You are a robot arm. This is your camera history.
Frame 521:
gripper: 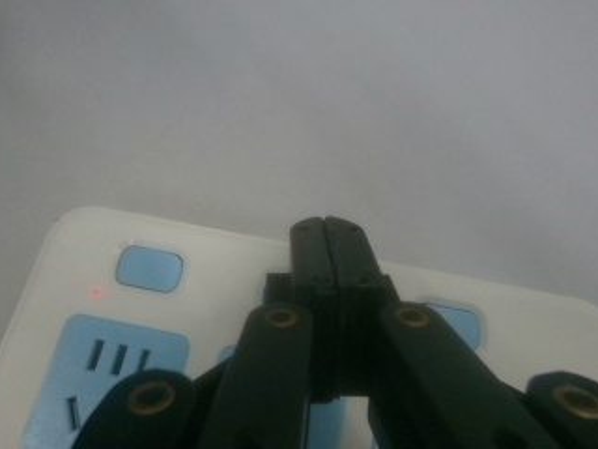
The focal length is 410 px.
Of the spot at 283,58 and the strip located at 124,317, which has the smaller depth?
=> the strip located at 124,317
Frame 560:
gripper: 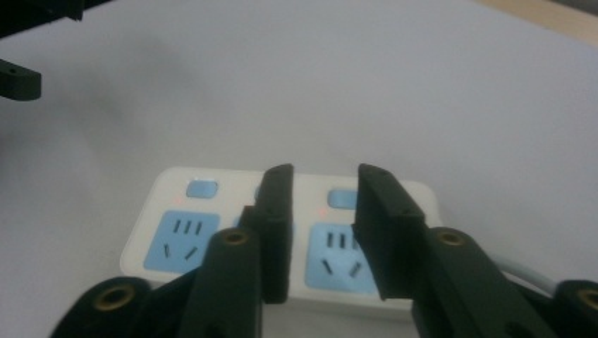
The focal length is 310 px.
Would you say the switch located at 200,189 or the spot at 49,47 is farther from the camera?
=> the spot at 49,47
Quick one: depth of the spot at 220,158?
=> 234 mm
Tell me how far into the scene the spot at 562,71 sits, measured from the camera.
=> 262 mm
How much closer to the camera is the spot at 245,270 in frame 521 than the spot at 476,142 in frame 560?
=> 110 mm
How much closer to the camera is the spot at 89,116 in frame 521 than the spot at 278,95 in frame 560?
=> 107 mm
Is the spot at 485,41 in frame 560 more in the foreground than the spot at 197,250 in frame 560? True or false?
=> false
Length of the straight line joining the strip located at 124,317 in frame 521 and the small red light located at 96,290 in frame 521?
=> 11 mm
